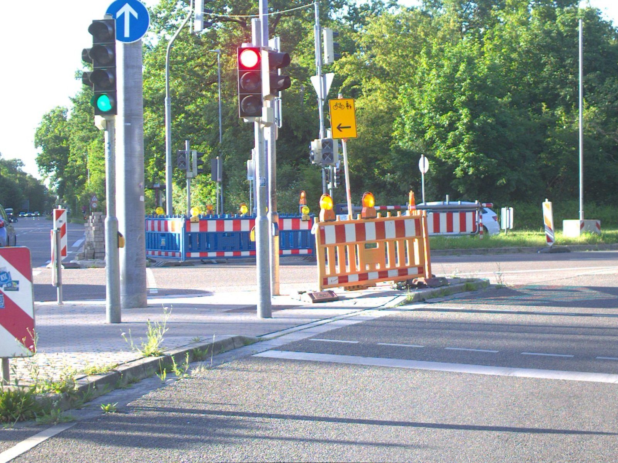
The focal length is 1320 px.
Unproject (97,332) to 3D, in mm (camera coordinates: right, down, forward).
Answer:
(-2309, 1090, 14399)

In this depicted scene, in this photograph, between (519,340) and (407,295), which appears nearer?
(519,340)

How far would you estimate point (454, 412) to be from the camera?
9.30 m

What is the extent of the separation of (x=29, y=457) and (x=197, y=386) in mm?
2623

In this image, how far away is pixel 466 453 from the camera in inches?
313

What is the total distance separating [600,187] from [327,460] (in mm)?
62958

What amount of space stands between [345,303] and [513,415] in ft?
27.9

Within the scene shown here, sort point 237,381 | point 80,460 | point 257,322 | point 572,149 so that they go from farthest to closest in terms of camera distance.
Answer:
point 572,149 > point 257,322 > point 237,381 > point 80,460

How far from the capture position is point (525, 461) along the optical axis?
25.2 feet

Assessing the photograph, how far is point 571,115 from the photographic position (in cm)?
7117

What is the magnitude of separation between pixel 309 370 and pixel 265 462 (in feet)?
11.9

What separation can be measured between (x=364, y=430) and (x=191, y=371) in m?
2.65

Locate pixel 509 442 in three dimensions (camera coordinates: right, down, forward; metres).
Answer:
(1.24, 1.30, 8.22)

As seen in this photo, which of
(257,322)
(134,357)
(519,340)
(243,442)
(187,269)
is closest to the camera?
(243,442)

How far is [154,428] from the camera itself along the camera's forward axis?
8.39 metres

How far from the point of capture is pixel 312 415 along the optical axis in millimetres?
9028

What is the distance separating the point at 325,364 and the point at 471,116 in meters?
51.2

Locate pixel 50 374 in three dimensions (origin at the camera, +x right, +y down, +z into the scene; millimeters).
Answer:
(-1975, 1084, 10108)

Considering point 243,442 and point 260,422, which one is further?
point 260,422

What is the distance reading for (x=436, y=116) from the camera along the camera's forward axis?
64271 millimetres

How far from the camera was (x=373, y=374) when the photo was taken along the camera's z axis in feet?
36.2

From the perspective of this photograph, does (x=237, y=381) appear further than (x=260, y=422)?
Yes

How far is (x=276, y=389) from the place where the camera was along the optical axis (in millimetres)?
10081
